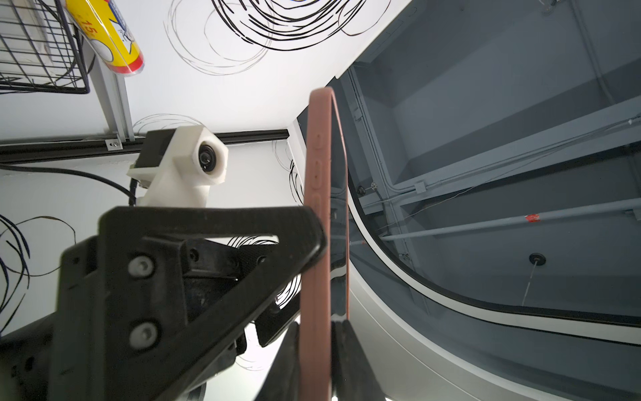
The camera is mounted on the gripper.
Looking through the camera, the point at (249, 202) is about 78 centimeters away.
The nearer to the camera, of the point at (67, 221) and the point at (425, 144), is the point at (67, 221).
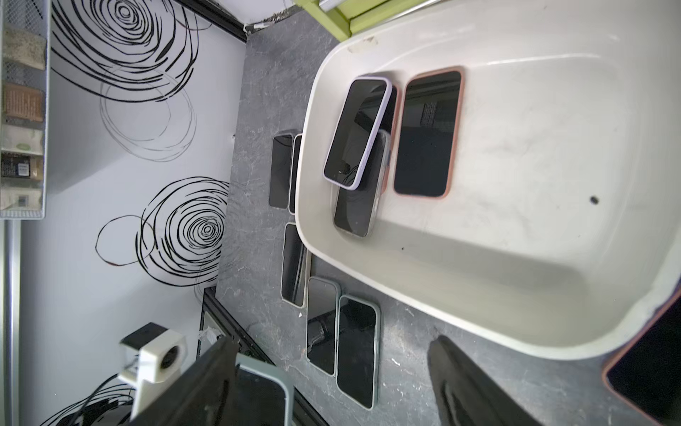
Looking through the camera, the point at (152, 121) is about 59 centimeters away.
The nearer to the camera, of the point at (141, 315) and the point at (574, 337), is the point at (574, 337).
